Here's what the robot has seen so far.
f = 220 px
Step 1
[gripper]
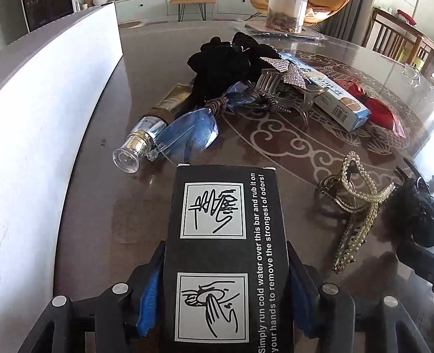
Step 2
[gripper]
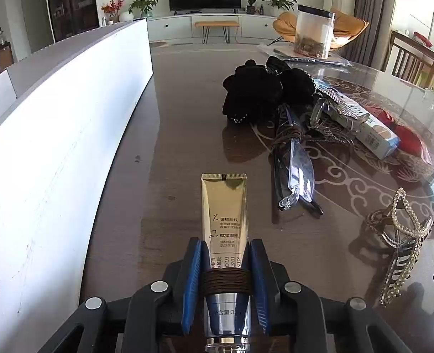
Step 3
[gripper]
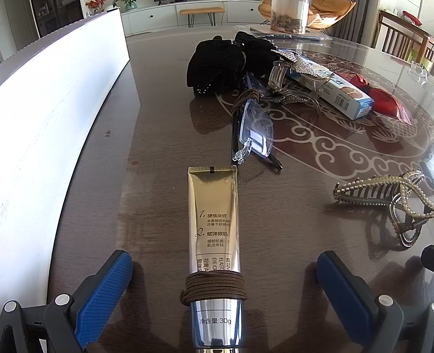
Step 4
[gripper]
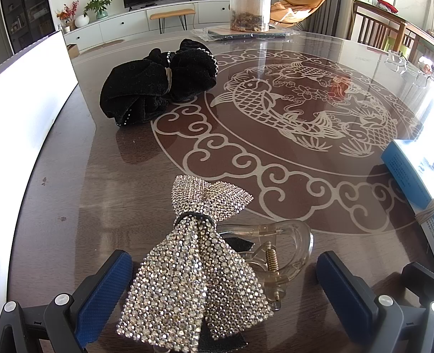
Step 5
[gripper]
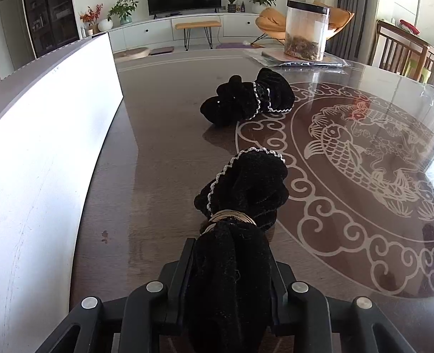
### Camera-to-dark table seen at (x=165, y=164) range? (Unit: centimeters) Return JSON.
{"result_cm": 18.3}

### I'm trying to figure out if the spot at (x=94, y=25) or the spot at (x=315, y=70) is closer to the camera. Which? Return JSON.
{"result": "spot at (x=315, y=70)"}

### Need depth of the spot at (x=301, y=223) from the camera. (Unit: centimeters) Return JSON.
{"result_cm": 14.1}

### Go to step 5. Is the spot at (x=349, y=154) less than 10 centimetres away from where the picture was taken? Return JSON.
{"result": false}

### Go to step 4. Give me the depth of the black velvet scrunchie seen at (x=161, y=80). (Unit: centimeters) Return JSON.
{"result_cm": 17.6}

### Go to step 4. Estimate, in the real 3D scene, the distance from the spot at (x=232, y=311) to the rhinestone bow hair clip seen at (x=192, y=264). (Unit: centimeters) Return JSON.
{"result_cm": 2.2}

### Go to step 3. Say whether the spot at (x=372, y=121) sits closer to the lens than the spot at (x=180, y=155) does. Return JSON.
{"result": false}

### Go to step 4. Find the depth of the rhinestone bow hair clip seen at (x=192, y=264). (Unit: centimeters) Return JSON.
{"result_cm": 7.2}

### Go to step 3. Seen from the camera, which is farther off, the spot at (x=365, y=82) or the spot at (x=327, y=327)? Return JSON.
{"result": "spot at (x=365, y=82)"}

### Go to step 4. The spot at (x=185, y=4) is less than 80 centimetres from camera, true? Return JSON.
{"result": false}

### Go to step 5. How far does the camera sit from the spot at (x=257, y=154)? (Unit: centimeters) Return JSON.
{"result_cm": 11.4}

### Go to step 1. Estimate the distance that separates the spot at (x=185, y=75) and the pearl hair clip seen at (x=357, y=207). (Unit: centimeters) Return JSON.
{"result_cm": 23.9}

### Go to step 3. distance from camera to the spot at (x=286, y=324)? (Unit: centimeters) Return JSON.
{"result_cm": 9.0}

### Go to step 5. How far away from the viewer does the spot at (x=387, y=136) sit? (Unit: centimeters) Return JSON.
{"result_cm": 21.6}

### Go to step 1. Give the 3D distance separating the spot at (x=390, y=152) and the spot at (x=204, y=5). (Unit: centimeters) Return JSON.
{"result_cm": 278.1}

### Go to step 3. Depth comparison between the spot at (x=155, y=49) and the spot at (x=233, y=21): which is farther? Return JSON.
{"result": "spot at (x=233, y=21)"}

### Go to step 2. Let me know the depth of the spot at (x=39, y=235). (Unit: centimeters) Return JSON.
{"result_cm": 7.9}

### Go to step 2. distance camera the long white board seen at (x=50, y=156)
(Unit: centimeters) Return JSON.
{"result_cm": 9.3}

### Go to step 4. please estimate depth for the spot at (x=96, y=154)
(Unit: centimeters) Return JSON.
{"result_cm": 17.2}

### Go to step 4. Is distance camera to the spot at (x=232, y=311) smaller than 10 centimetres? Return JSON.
{"result": true}

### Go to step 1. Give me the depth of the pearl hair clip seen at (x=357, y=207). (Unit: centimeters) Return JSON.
{"result_cm": 14.1}

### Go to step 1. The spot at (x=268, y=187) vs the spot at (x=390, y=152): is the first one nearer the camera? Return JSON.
{"result": true}

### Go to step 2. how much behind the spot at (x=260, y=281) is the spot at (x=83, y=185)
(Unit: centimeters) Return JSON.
{"result_cm": 5.2}

